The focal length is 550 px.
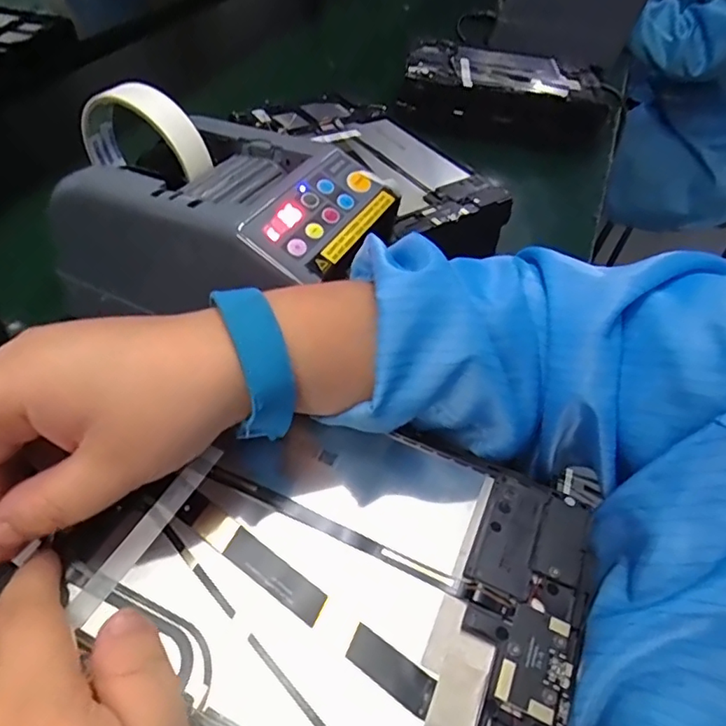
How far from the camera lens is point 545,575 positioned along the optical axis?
0.715 ft

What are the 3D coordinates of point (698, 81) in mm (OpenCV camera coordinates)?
(634, -532, 1035)

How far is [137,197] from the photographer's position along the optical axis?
28.2 centimetres

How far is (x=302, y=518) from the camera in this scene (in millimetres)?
229

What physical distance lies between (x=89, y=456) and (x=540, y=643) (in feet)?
0.57

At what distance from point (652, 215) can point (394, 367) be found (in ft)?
3.86

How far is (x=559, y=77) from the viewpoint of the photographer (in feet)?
2.28

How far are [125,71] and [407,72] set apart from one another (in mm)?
1296

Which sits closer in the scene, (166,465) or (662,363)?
(166,465)

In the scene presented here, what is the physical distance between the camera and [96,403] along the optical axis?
0.18 meters

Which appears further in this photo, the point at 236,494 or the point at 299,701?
the point at 236,494

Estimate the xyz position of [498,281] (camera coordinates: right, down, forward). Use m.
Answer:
(0.062, -0.037, 0.250)

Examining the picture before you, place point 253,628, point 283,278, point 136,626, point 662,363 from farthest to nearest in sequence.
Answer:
point 283,278
point 662,363
point 253,628
point 136,626

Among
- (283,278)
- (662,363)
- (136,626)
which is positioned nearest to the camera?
(136,626)

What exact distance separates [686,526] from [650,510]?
14 millimetres

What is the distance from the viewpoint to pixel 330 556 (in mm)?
219

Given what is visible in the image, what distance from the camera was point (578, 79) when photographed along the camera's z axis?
68.4 centimetres

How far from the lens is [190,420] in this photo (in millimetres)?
193

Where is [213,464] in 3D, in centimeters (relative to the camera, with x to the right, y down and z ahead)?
(-6.7, 4.5, 24.3)

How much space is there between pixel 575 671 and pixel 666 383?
0.12m

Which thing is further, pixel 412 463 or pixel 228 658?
pixel 412 463

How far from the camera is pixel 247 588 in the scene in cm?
20.8

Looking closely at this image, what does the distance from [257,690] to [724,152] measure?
4.278 feet
